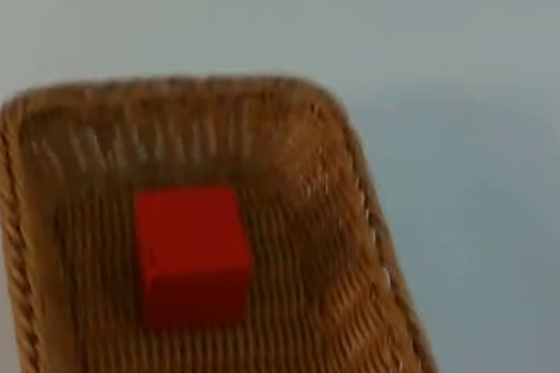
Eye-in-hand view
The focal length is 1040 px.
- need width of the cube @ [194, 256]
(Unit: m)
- Close to 0.056 m.
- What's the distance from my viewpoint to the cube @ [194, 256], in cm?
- The depth is 49.4 cm.
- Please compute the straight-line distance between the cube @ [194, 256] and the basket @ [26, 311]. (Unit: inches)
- About 3.2 in.
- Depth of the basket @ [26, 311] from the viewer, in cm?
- Around 46.7 cm.
